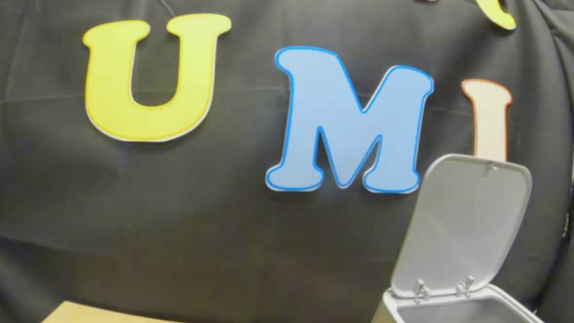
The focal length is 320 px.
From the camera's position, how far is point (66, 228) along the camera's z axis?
0.598m

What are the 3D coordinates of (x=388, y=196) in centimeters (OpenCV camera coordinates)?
(25.1, 8.7, 72.7)

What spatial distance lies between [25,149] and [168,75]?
0.422m

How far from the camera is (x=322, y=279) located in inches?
28.06

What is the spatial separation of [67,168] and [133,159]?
6.90 inches

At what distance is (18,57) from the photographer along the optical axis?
55.9cm

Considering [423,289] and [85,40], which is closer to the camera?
[423,289]

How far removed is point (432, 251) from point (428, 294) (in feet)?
0.251

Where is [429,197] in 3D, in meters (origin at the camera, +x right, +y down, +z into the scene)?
(0.183, 0.045, 0.363)

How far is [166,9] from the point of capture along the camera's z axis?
632 mm

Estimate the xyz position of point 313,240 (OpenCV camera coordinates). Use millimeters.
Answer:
(66, 205, 702)

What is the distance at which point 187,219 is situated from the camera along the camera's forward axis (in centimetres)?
65.1

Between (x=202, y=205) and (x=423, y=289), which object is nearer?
(x=423, y=289)

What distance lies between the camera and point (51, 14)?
1.886 feet

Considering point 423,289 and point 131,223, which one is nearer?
point 423,289

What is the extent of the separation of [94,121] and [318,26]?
0.578m

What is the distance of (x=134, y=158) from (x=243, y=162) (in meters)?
0.243

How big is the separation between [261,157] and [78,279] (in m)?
0.590

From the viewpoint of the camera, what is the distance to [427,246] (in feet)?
1.241

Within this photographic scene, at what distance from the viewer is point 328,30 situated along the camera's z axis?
686 millimetres

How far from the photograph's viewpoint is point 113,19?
0.608 meters
